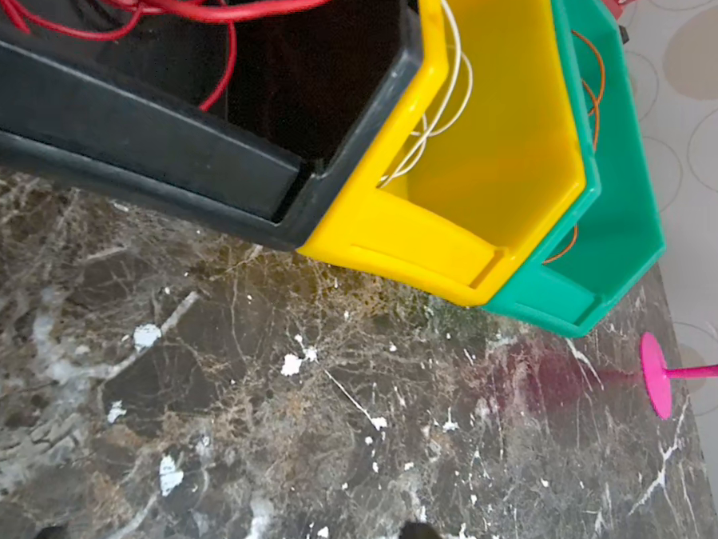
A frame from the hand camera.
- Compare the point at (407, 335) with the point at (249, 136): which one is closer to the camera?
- the point at (249, 136)
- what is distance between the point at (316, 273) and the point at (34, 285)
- 4.6 inches
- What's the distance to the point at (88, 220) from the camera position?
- 5.7 inches
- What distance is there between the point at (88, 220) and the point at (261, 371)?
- 3.1 inches
